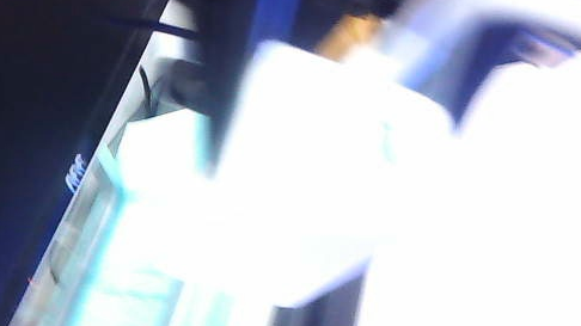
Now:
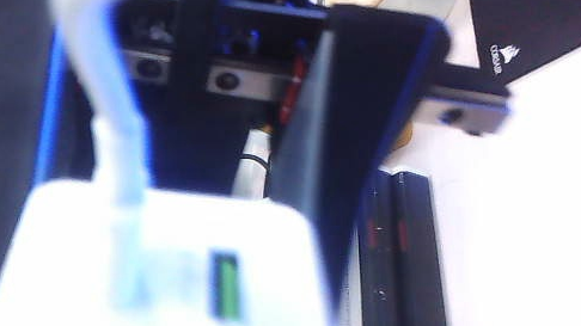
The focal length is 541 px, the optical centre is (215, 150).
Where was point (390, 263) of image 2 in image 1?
hidden
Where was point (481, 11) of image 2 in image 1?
out of view
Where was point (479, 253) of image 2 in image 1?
[423, 213]
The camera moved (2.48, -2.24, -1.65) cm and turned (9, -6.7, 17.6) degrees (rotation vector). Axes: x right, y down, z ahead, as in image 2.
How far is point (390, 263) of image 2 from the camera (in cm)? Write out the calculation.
Same point in image 1: hidden, so can't triangulate
Depth ≈ 38.7 cm
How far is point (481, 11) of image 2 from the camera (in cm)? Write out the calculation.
Same point in image 1: out of view, so can't triangulate
Depth ≈ 45.7 cm
